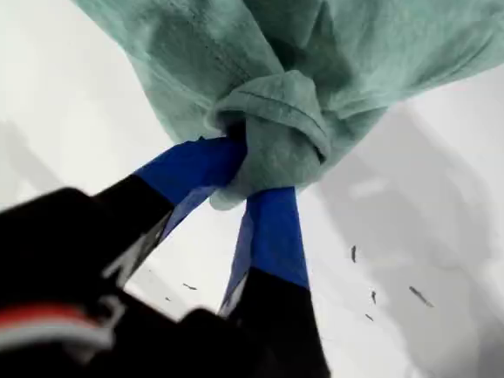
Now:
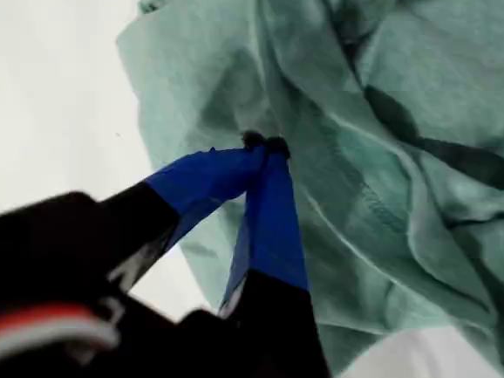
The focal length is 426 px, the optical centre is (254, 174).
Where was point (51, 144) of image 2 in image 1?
[50, 59]
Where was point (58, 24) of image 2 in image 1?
out of view
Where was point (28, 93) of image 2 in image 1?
[9, 7]
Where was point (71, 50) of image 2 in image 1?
out of view
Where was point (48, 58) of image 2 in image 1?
out of view
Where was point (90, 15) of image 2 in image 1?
out of view
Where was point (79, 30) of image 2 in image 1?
out of view
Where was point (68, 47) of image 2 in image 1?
out of view
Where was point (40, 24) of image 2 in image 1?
out of view
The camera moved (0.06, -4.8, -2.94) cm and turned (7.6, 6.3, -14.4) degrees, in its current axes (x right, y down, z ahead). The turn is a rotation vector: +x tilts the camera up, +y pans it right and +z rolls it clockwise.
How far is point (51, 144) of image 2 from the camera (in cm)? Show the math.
Match in image 1: (50, 59)
Lens distortion: small
Without the rotation = (50, 59) rotated by (-7.6, -6.3, 14.4) degrees = (28, 59)
Parallax in y = 59 - 144 = -85 px
Pixels from centre = 59 - 174 = -115 px
Depth = (focal length · move down - pixels from centre · move ahead) / parallax = (426 · (-4.8) - (-115) · (-2.94)) / (-85) = (-2044.8 - 338.1) / (-85) = -2382.9 / (-85) = 28.0 cm
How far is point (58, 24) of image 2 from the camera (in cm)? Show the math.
Match in image 1: out of view, so can't triangulate
Estimated depth ≈ 24.5 cm
